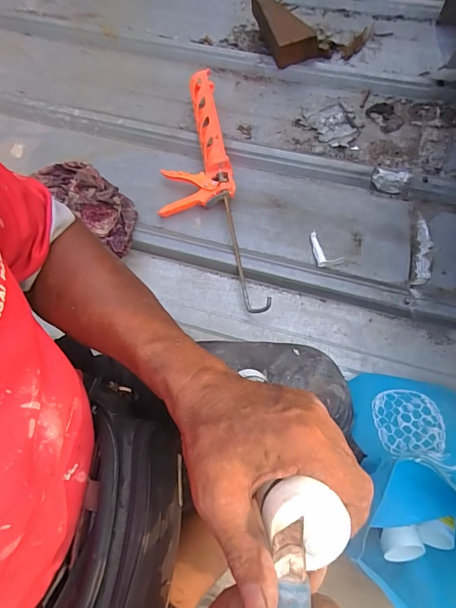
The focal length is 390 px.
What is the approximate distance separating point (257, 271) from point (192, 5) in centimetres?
83.2

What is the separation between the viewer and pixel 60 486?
0.304m

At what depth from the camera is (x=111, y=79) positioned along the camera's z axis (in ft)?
3.181

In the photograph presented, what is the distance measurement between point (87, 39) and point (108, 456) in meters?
1.072

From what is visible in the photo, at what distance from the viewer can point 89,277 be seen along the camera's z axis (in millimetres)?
338

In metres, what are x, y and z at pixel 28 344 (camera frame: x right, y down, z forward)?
(-0.141, 0.029, 0.280)

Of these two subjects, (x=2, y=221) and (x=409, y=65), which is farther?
(x=409, y=65)

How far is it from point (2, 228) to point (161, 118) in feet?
2.360

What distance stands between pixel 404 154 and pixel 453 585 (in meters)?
0.758

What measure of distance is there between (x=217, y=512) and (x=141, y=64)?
1.036 meters

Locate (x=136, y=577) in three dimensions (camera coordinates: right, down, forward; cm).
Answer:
(-6.8, 20.2, 29.7)

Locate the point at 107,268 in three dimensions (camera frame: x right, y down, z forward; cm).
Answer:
(-10.6, -3.2, 34.5)

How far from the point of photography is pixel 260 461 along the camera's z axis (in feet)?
0.776

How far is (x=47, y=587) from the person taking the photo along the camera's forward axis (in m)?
0.295

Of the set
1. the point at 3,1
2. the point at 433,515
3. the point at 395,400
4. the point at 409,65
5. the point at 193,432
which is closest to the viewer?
the point at 193,432

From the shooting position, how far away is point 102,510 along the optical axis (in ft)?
1.011

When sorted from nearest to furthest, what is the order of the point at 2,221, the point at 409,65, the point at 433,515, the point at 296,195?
the point at 2,221, the point at 433,515, the point at 296,195, the point at 409,65

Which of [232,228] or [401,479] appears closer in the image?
[401,479]

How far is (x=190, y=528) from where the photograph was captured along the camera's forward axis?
1.545ft

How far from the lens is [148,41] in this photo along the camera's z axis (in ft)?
3.228

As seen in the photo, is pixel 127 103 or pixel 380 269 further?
pixel 127 103

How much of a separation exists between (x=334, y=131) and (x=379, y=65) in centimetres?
23.0

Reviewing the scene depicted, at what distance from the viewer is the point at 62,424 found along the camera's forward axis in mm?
302
